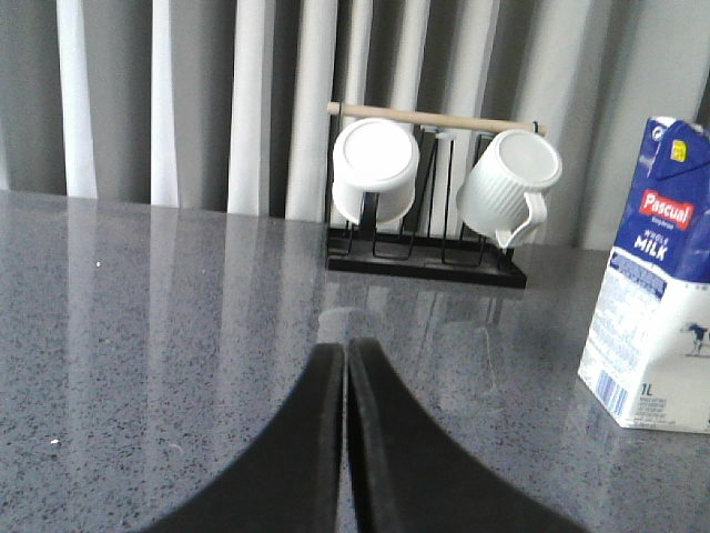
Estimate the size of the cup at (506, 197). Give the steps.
Actual span ≈ 11.5 cm
Opposite edges: (482, 233), (545, 140)
Span in the image = √((545 − 482)² + (233 − 140)²) = 112 px
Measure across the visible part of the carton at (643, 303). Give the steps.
Actual span ≈ 19.5 cm
Opposite edges: (643, 134), (643, 428)
Span in the image = 428 − 134 = 294 px
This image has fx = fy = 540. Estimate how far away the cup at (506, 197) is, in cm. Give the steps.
Distance from the camera = focal length × actual span ÷ span in the image = 540 × 11.5 ÷ 112 = 55.4 cm
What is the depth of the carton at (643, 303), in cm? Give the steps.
Distance from the camera = focal length × actual span ÷ span in the image = 540 × 19.5 ÷ 294 = 35.8 cm
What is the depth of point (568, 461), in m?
0.33
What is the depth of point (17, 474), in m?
0.27
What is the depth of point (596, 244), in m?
0.81
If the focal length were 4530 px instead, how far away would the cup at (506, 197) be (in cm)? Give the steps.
Distance from the camera = focal length × actual span ÷ span in the image = 4530 × 11.5 ÷ 112 = 465.1 cm
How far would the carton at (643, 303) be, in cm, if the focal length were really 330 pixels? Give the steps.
Distance from the camera = focal length × actual span ÷ span in the image = 330 × 19.5 ÷ 294 = 21.9 cm
